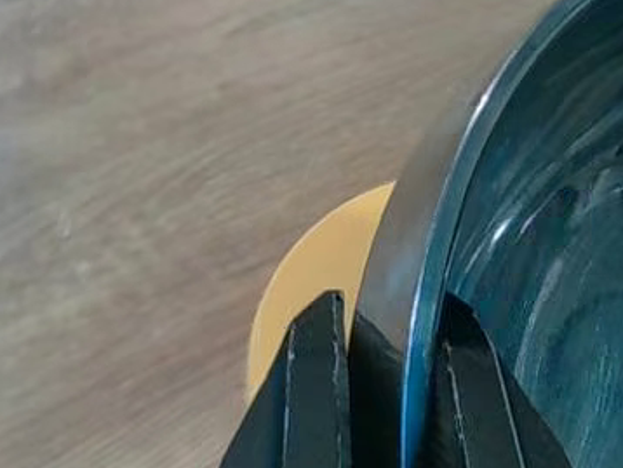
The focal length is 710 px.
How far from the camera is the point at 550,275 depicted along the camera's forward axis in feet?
0.445

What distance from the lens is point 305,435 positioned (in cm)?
7.2

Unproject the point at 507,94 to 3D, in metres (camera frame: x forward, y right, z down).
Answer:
(0.085, 0.024, -0.017)

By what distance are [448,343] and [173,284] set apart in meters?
0.192

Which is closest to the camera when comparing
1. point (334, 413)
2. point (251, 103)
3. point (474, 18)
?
point (334, 413)

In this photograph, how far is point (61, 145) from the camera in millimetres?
315

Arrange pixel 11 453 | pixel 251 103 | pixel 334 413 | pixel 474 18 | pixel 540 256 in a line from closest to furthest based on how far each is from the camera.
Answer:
pixel 334 413, pixel 540 256, pixel 11 453, pixel 251 103, pixel 474 18

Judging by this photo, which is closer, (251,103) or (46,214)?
(46,214)

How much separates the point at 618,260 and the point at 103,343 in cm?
16.7

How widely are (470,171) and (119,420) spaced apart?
17.0cm

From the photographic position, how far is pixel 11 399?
221 mm

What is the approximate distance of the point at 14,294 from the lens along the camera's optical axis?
0.250 m

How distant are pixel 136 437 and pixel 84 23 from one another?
267mm

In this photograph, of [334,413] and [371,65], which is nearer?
[334,413]

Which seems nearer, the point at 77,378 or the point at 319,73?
the point at 77,378

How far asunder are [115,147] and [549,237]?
0.230 m

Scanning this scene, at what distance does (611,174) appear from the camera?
0.141 m

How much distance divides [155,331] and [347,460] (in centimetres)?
18.4

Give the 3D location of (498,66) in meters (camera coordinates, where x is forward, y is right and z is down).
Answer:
(0.087, 0.023, -0.021)

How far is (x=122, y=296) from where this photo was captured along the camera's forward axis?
25.4cm

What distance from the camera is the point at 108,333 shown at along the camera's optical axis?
0.242 m

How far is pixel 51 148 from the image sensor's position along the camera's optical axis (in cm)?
31.3

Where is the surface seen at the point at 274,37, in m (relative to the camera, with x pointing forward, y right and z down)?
(0.406, -0.022, -0.114)
